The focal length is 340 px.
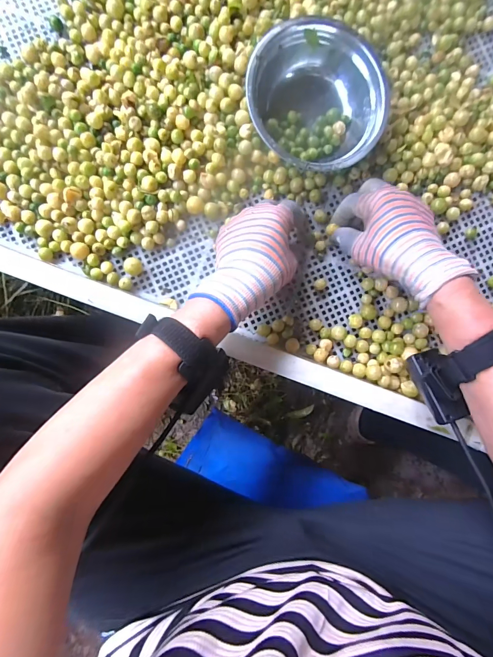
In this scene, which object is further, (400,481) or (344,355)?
(400,481)

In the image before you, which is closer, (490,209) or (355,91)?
(355,91)

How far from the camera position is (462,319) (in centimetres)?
27.9

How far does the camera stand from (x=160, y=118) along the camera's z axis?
0.396 metres

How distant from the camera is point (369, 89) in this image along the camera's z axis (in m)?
0.369

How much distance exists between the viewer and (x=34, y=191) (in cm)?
39.2

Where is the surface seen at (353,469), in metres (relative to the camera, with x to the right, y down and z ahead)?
(0.217, 0.286, 0.689)

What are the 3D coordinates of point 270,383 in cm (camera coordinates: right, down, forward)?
(4.6, 10.8, 66.5)

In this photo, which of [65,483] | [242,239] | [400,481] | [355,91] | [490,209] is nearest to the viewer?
[65,483]

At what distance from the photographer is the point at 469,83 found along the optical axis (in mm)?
413

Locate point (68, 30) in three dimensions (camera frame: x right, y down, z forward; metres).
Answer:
(-0.211, -0.352, 0.402)

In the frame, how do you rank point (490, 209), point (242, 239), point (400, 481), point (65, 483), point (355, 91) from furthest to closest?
point (400, 481), point (490, 209), point (355, 91), point (242, 239), point (65, 483)

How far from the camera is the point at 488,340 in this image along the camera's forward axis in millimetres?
259

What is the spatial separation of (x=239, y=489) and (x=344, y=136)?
1.578 ft

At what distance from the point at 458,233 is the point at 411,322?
0.417ft

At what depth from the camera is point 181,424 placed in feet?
2.186

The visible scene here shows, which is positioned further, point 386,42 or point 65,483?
point 386,42

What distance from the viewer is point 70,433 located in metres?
0.219

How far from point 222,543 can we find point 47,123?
502 millimetres

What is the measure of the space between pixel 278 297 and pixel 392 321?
138 mm

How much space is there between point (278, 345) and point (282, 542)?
210 millimetres

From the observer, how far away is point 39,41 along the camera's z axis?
1.315ft

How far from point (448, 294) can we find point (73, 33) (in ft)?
1.652
